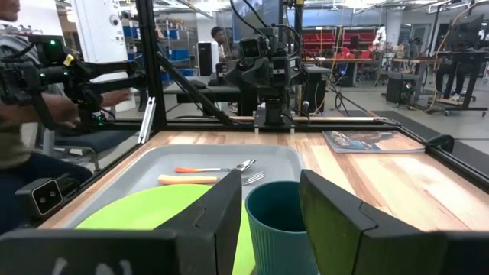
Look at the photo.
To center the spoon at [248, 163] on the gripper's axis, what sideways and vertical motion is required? Left 0.2 inches, down 7.0 inches
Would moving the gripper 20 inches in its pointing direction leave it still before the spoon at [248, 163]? Nope
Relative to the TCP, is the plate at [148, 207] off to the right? Nope
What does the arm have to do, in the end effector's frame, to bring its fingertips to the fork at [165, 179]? Left 6.3 inches, down 6.9 inches, forward 12.0 inches
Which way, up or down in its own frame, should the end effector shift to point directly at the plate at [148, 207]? Down
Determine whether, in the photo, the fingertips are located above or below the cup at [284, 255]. Above
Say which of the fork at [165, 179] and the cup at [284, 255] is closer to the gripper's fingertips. The cup
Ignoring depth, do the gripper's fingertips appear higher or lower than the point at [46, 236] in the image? Higher
